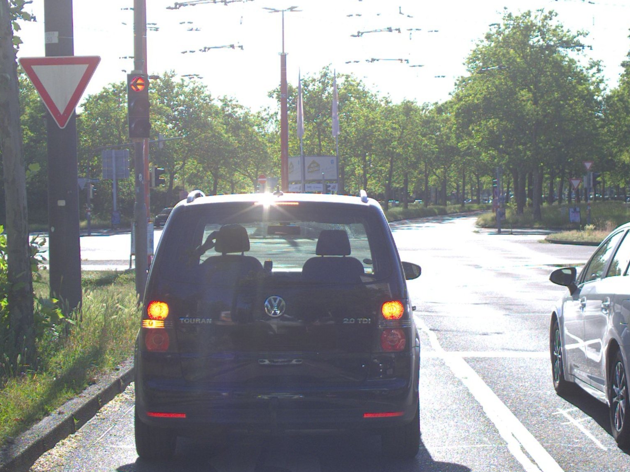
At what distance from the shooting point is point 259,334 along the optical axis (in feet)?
26.3

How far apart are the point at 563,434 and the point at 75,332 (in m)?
5.58

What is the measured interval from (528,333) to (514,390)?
6.04 meters

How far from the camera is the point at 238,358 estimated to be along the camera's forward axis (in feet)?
26.4

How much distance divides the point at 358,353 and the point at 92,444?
89.1 inches

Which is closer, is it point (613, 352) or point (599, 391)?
point (613, 352)

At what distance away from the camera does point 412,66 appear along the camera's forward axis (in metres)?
38.7

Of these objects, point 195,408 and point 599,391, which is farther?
point 599,391

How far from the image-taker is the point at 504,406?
11.1m

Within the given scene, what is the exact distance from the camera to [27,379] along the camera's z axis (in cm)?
1090

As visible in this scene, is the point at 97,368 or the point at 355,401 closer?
the point at 355,401

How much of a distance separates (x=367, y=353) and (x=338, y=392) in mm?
277

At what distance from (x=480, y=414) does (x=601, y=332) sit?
1254 mm

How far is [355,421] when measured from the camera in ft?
26.3

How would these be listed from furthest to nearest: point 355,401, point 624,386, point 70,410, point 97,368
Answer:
point 97,368 > point 70,410 > point 624,386 > point 355,401

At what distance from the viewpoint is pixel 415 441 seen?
823 cm

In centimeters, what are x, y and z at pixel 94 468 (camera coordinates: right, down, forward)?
(-133, 139, 852)

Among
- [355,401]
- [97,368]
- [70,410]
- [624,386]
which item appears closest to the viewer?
[355,401]

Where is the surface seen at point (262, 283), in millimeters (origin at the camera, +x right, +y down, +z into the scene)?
(-364, 324, 9746)

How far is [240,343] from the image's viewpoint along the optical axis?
7640mm

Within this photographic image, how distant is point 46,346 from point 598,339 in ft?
15.9

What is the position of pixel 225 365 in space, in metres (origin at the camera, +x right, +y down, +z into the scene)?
(-0.51, 0.72, 8.01)

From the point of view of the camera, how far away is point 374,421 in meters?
8.00
